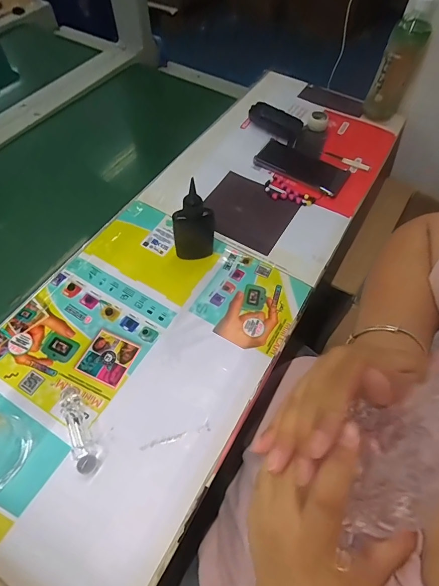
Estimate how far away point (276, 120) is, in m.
0.659
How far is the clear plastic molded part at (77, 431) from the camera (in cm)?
38.7
